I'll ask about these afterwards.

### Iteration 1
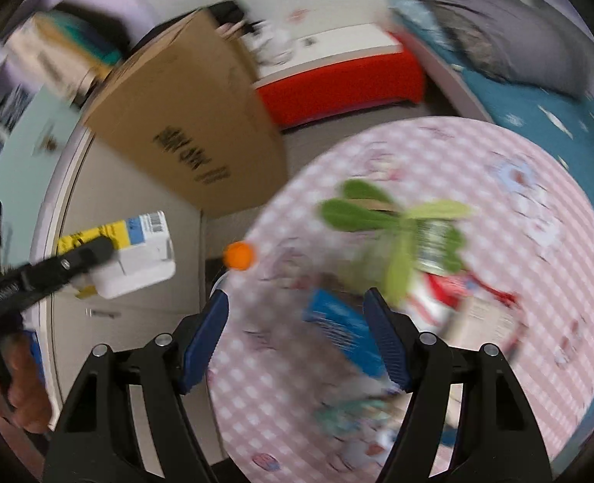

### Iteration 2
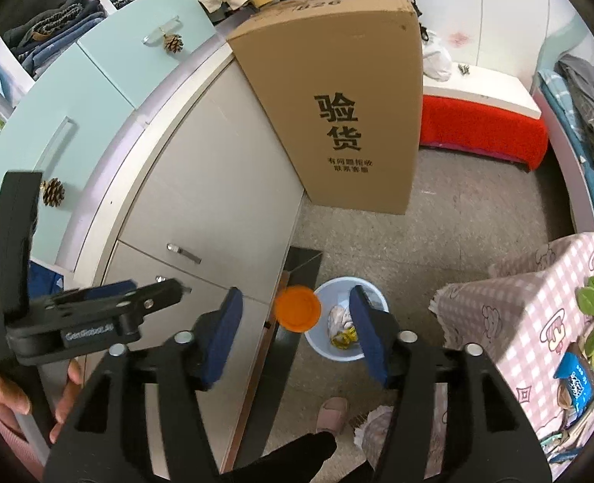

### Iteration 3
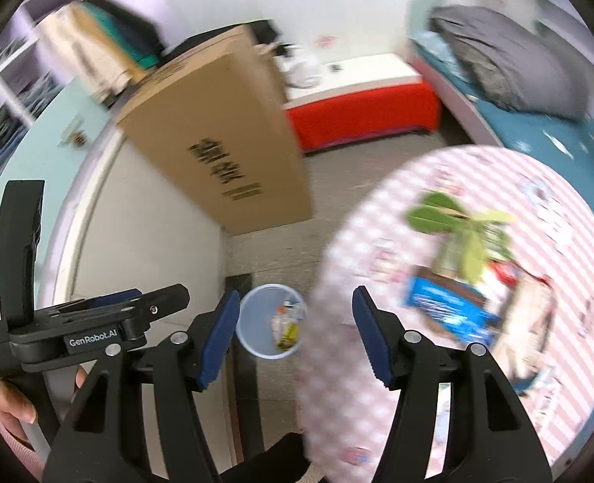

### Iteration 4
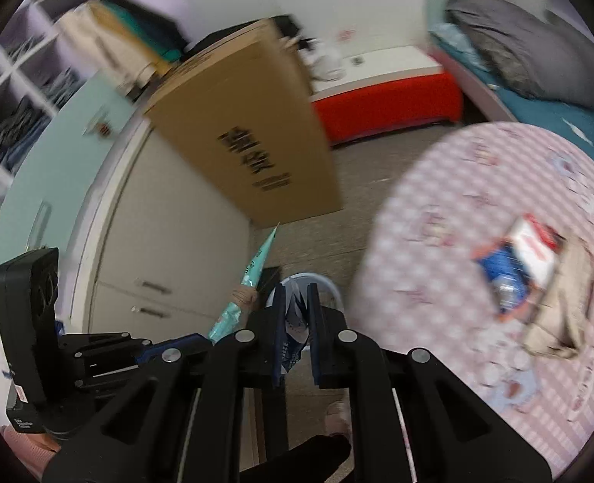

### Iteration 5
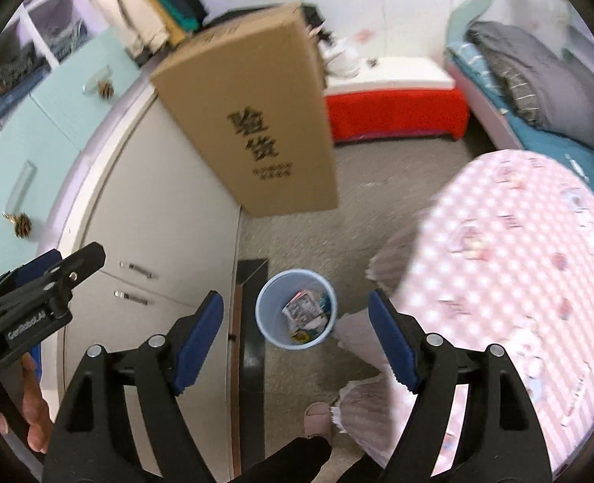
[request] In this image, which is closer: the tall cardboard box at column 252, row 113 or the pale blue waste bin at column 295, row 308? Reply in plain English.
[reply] When the tall cardboard box at column 252, row 113 and the pale blue waste bin at column 295, row 308 are compared by distance to the camera, the closer is the tall cardboard box.
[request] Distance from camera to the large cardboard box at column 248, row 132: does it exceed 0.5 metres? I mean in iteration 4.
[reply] Yep
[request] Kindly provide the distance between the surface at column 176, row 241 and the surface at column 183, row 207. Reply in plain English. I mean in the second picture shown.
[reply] distance from the surface at column 176, row 241 to the surface at column 183, row 207 is roughly 0.073 metres
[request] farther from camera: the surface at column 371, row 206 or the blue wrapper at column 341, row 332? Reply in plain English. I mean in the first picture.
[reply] Of the pair the surface at column 371, row 206 and the blue wrapper at column 341, row 332, the one farther out is the surface at column 371, row 206.
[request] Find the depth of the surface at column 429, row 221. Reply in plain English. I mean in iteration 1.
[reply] The range from the camera to the surface at column 429, row 221 is 0.183 metres.
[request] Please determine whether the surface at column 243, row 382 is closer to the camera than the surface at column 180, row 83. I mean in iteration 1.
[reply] Yep
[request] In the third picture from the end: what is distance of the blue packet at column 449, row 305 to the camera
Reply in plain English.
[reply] From where the picture was taken, the blue packet at column 449, row 305 is about 0.184 metres away.
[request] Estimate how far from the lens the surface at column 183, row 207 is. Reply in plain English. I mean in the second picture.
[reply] The distance between the lens and the surface at column 183, row 207 is 0.453 metres.
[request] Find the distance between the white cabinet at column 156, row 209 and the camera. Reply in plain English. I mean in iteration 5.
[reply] The camera is separated from the white cabinet at column 156, row 209 by 0.564 metres.
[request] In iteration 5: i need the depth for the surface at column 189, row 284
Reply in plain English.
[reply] In camera coordinates, the surface at column 189, row 284 has a depth of 0.689 metres.
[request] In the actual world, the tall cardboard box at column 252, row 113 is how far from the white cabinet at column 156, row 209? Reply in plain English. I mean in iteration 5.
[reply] A string stretched from the tall cardboard box at column 252, row 113 to the white cabinet at column 156, row 209 would measure 0.383 metres.
